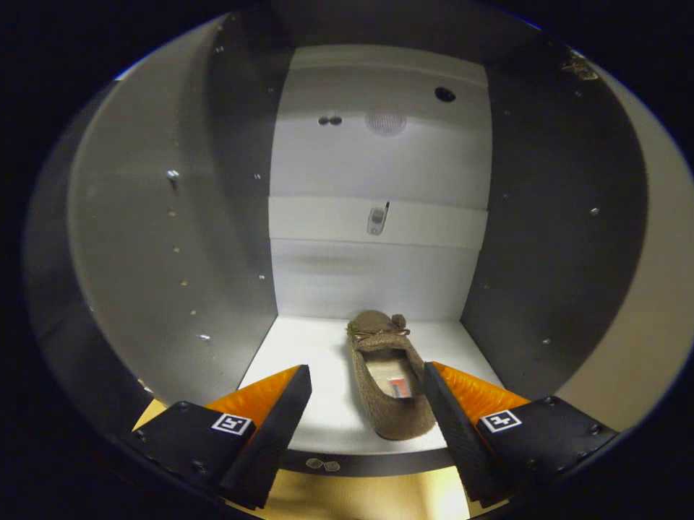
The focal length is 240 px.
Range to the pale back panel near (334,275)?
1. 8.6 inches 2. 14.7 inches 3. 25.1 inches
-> 2.
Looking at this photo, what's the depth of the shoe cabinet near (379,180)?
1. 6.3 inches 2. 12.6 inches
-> 2.
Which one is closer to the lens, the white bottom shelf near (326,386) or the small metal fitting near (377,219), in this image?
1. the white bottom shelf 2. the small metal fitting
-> 1.
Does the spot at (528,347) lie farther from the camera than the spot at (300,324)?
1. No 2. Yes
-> 1.
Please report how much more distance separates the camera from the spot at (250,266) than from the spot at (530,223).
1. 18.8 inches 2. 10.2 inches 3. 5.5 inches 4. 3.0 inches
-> 4.
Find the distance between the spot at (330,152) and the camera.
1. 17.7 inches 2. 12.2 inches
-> 2.
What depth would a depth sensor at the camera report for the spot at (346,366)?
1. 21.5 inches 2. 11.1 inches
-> 2.
